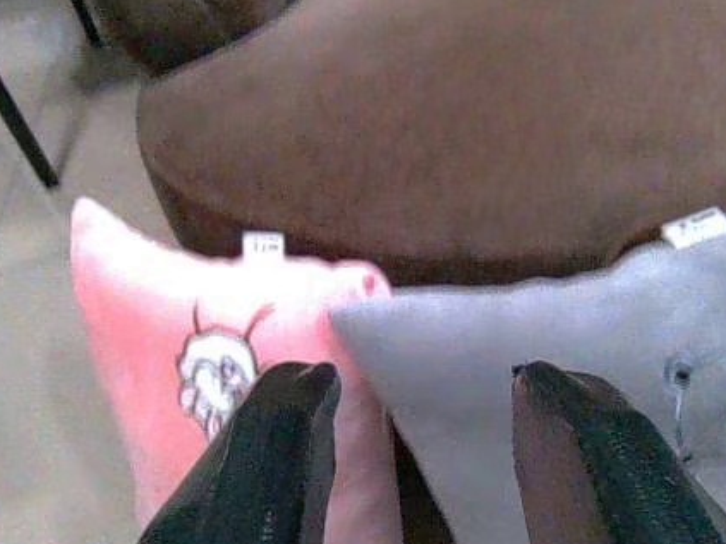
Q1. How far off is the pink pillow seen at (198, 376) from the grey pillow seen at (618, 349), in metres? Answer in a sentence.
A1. The direct distance between the grey pillow seen at (618, 349) and the pink pillow seen at (198, 376) works out to 0.240 metres.

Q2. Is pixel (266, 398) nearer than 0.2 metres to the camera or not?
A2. Yes

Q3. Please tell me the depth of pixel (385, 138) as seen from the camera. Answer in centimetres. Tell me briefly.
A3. The depth of pixel (385, 138) is 44.0 centimetres.

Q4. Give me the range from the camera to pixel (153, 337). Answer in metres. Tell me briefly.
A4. Along the camera's viewing axis, pixel (153, 337) is 0.430 metres out.

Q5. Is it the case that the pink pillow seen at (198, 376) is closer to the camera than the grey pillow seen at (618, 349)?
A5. No

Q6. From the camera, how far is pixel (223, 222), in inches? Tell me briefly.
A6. Pixel (223, 222) lies at roughly 19.3 inches from the camera.

